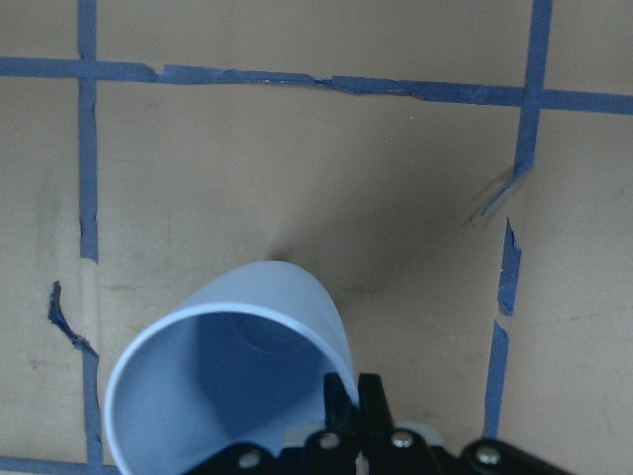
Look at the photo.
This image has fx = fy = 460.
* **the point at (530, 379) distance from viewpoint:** 10.3 in
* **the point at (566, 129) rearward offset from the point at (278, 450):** 2.5 in
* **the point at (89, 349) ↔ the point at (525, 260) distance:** 10.0 in
